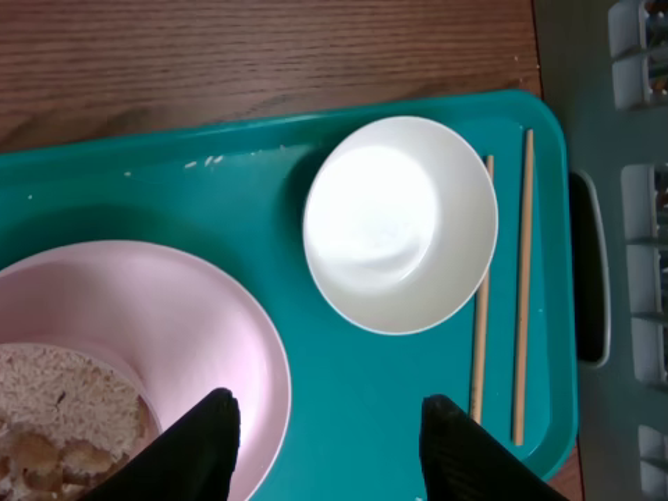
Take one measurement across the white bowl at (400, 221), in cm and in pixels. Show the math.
Real span ≈ 12.3 cm
Opposite edges: (400, 116), (400, 334)
Span in pixels = 334 − 116 = 218 px
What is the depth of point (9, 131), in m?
0.226
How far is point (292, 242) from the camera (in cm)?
27.9
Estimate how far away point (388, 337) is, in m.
0.309
